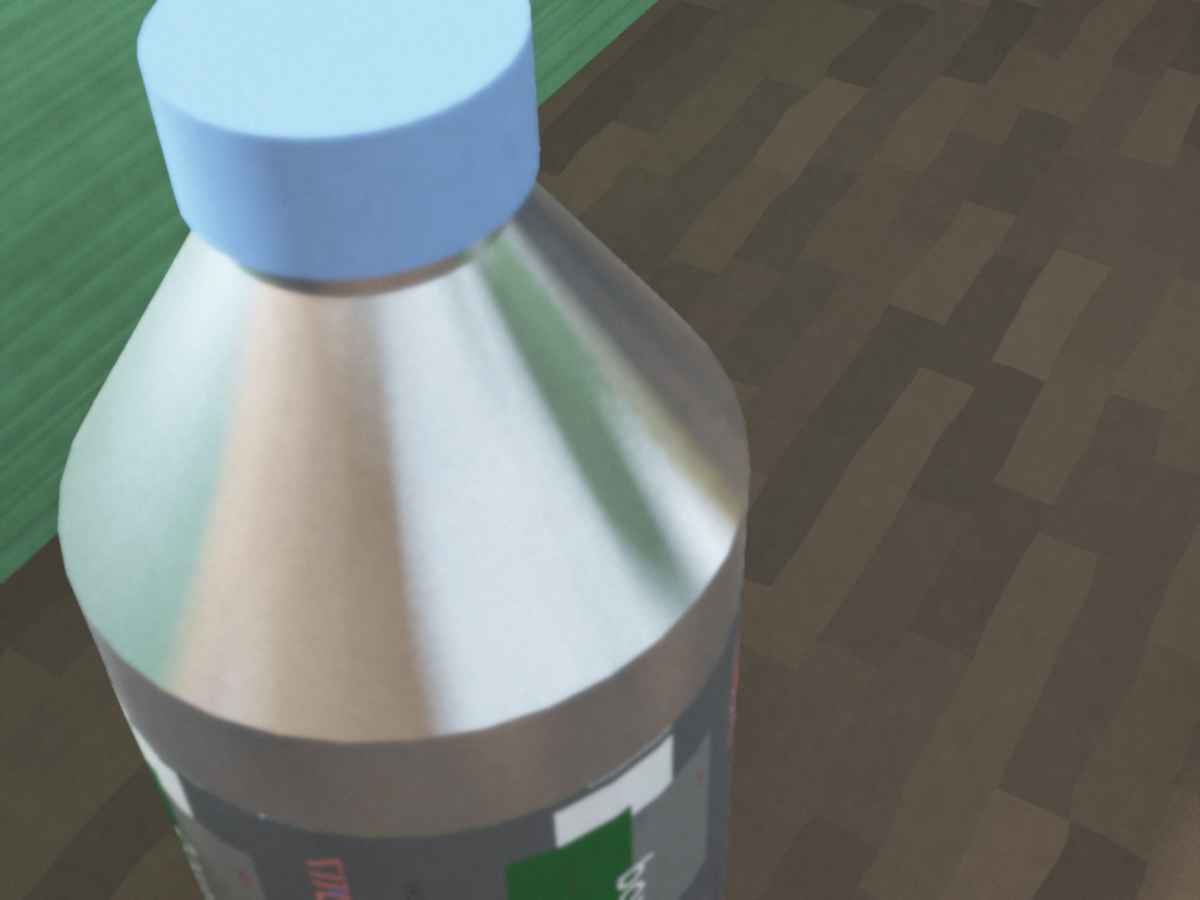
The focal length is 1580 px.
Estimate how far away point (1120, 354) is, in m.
0.321
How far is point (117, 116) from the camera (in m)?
0.268
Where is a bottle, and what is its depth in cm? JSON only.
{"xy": [407, 486], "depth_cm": 12.8}
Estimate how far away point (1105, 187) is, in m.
0.359
